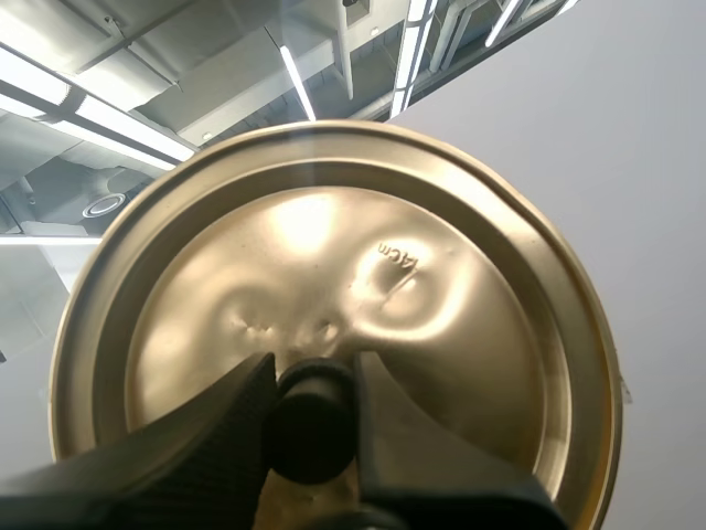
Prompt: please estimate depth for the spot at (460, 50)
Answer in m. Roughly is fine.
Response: 3.9 m

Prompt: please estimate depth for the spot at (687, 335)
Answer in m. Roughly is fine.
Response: 0.4 m

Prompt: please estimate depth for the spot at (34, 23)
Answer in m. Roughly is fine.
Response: 2.1 m

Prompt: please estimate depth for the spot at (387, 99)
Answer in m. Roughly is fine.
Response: 4.0 m

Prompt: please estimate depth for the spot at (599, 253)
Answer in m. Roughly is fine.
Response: 0.4 m

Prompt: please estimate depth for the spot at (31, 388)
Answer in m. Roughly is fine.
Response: 0.5 m

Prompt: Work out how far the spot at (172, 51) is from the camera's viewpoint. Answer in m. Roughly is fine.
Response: 2.6 m

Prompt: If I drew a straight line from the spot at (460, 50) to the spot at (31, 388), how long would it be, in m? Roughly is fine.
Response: 4.2 m

